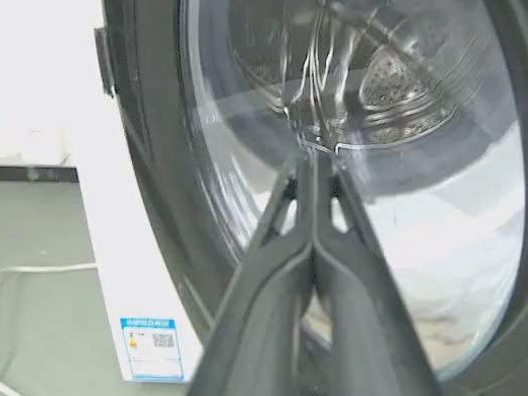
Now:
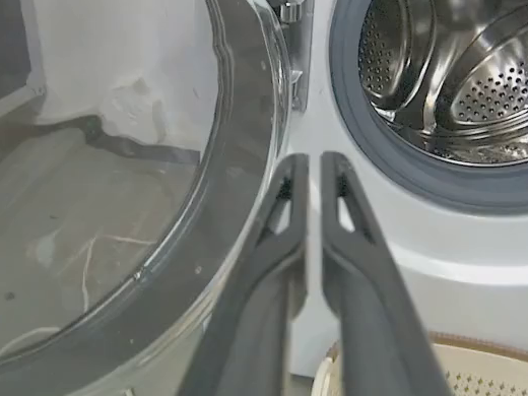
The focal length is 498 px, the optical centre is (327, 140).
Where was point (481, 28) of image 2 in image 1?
[370, 18]
